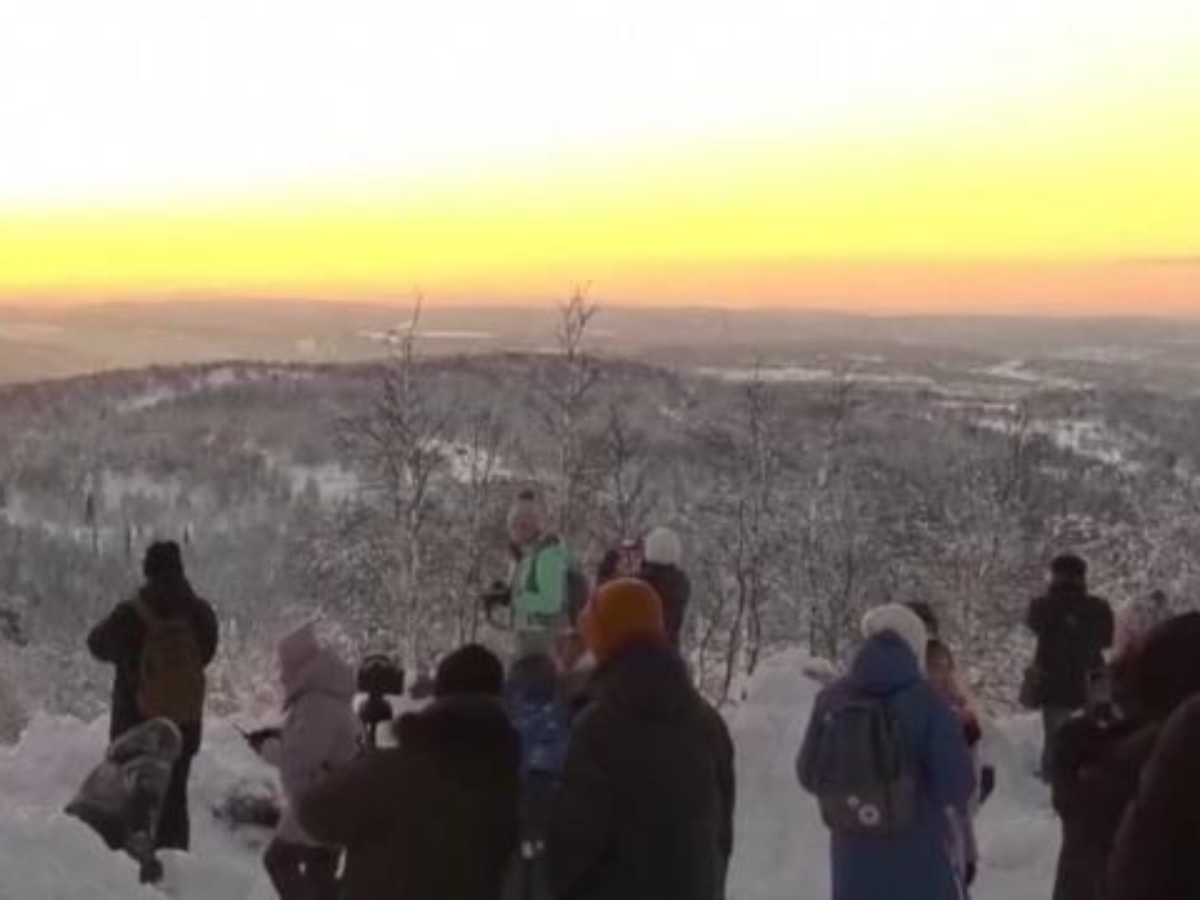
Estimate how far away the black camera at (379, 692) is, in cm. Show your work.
Opposite edges: (374, 652), (374, 747)
True size: about 37.0 cm
Apparent size = 747 - 652 = 95 px
Focal length: about 1650 px
Depth = focal length * true size / apparent size = 1650 * 37.0 / 95 = 642.6 cm
